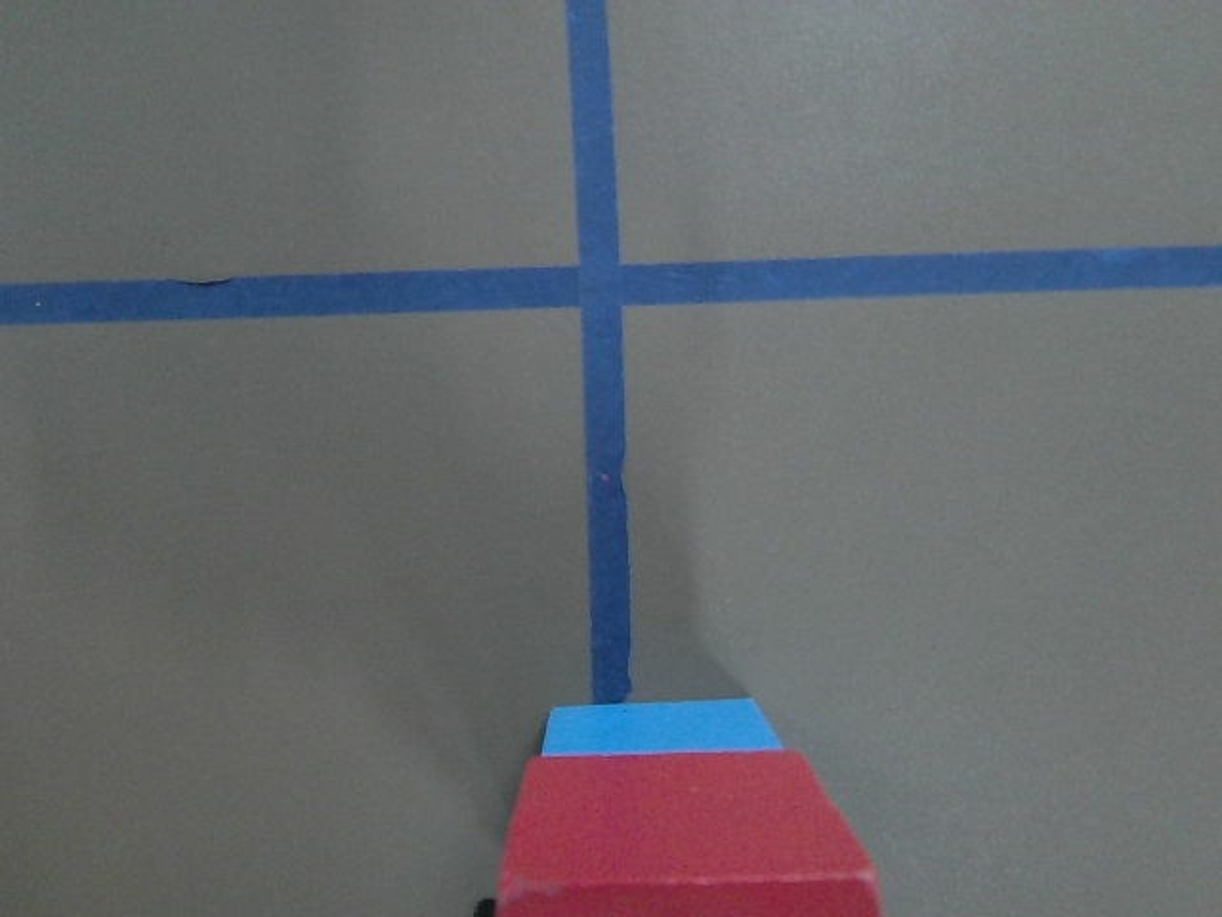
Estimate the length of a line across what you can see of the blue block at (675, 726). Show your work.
Physical size ≈ 5.0 cm
Edges: (546, 730), (769, 724)
Size in the image = √((769 - 546)² + (730 - 724)²) = 223 px
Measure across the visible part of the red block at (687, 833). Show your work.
Physical size ≈ 5.2 cm
Edges: (510, 833), (852, 833)
Size in the image = 852 - 510 = 342 px
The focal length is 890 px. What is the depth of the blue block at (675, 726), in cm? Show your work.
Depth = focal length · physical size / size in the image = 890 · 5.0 / 223 = 20.0 cm
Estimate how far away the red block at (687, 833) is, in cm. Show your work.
Depth = focal length · physical size / size in the image = 890 · 5.2 / 342 = 13.5 cm
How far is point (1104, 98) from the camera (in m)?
0.217
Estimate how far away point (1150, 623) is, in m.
0.219
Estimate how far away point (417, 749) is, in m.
0.218
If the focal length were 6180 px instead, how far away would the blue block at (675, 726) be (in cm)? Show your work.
Depth = focal length · physical size / size in the image = 6180 · 5.0 / 223 = 138.6 cm
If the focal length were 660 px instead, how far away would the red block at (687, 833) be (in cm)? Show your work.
Depth = focal length · physical size / size in the image = 660 · 5.2 / 342 = 10.0 cm
